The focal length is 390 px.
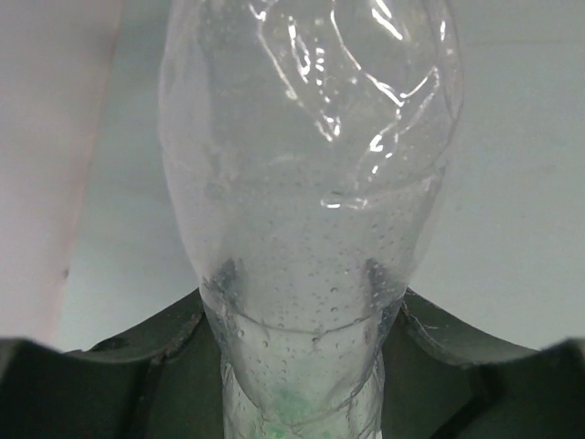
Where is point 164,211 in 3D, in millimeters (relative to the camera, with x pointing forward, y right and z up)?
(505, -162, 10)

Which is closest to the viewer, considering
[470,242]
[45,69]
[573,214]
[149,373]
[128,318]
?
[149,373]

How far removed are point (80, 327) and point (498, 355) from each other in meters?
0.633

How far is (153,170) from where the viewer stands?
0.527 meters

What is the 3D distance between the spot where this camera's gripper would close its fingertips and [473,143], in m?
0.223

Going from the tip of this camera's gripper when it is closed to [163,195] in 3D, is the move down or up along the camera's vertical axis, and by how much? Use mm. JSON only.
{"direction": "up", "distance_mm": 49}

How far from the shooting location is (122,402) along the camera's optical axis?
0.174ft

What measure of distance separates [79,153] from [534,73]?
23.86 inches

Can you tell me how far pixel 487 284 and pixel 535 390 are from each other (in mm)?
277

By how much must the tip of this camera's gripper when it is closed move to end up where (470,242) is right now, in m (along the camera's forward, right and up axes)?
(0.149, 0.133, 0.000)

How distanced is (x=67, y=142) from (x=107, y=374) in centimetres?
65.1

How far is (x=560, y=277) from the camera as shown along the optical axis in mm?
262

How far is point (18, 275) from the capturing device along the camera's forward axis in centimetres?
57.7

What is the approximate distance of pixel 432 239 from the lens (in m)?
0.314

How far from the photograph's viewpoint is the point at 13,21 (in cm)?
52.8

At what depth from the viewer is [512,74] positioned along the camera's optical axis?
0.295m

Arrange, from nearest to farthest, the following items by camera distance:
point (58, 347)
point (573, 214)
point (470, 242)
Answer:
point (573, 214), point (470, 242), point (58, 347)

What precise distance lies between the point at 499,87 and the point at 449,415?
12.12 inches

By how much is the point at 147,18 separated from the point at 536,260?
23.07 inches

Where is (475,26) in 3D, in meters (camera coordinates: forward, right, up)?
(0.314, 0.151, 0.159)

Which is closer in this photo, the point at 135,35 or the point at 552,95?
the point at 552,95

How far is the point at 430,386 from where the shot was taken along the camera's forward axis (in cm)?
6.6

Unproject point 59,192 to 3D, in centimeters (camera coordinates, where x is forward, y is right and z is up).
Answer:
(60.3, -34.7, 4.0)

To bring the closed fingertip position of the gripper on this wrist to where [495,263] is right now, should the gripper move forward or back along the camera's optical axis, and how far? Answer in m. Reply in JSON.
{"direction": "forward", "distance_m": 0.137}

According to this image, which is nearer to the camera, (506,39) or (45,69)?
(506,39)

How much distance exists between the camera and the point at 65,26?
0.575 meters
